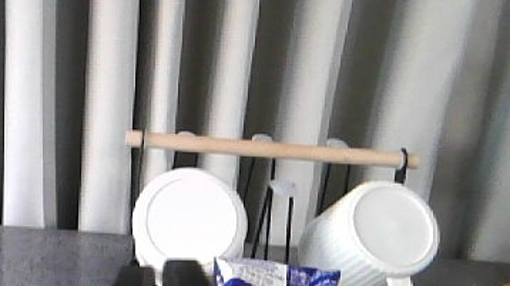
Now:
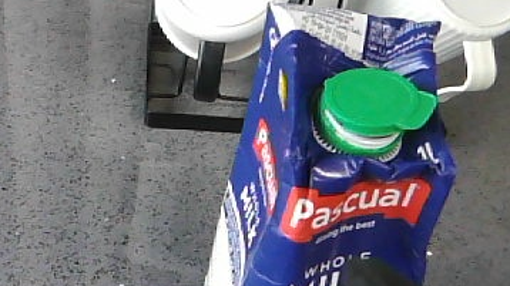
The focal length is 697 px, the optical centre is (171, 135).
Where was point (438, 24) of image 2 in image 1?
[338, 273]
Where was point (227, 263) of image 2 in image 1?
out of view
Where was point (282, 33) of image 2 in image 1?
[225, 280]
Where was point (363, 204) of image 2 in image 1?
out of view
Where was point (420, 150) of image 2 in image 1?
out of view
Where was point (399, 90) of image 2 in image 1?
out of view
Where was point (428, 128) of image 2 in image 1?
out of view
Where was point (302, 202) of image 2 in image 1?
out of view
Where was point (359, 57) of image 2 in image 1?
out of view
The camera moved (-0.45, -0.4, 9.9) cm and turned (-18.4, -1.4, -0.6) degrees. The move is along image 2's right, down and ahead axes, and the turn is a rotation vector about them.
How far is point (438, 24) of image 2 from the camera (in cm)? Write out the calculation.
Same point in image 1: (338, 273)
Lens distortion: small
Corrected for the turn = (338, 273) rotated by (18.4, 1.4, 0.6) degrees = (354, 49)
Parallax in x = 354 - 438 = -84 px
Pixels from centre = 354 - 171 = 183 px
Depth = (focal length * move right - pixels from centre * move ahead) / parallax = (697 * (-0.45) - 183 * 9.9) / (-84) = (-313.65 - 1811.7) / (-84) = -2125.35 / (-84) = 25.3 cm
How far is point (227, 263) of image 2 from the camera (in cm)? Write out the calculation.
Same point in image 1: out of view, so can't triangulate
Depth by eye: about 30.2 cm
